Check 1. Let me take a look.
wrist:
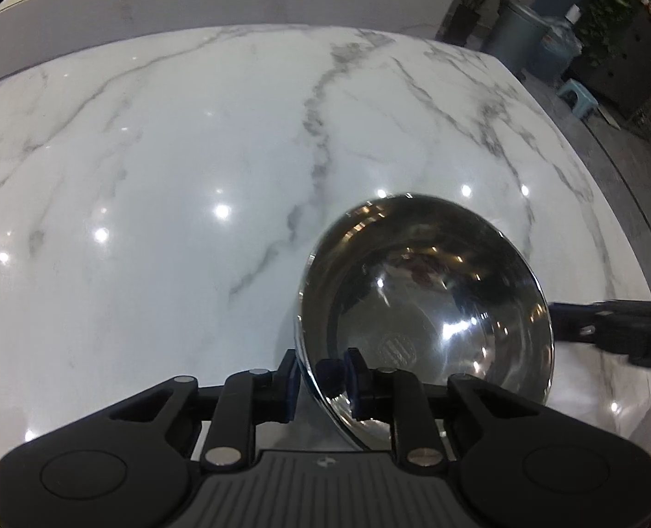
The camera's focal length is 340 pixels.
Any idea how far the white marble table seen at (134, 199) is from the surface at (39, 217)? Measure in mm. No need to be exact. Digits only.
81
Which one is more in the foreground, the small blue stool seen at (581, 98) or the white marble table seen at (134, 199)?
white marble table
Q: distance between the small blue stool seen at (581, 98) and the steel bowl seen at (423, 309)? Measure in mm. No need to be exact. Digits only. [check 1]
2156
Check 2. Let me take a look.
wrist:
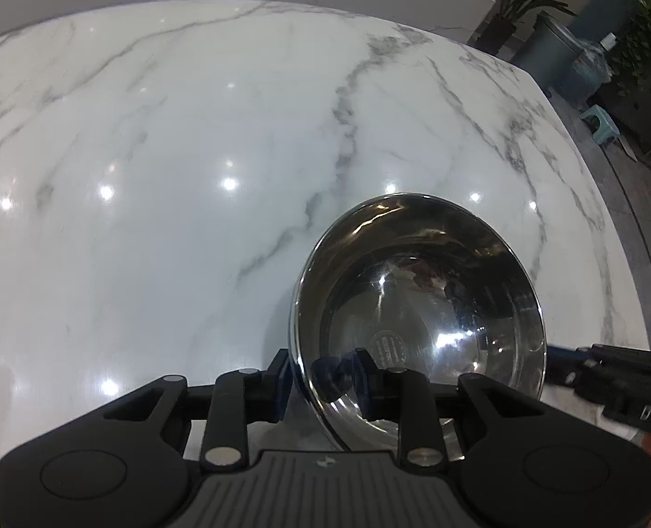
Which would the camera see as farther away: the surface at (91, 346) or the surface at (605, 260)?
surface at (605, 260)
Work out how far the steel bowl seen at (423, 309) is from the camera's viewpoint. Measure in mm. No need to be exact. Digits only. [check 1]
178
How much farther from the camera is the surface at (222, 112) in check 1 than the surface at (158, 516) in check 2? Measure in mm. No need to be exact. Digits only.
224
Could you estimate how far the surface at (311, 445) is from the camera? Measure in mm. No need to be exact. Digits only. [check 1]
168
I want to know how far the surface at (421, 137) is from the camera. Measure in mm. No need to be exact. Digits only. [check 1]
304
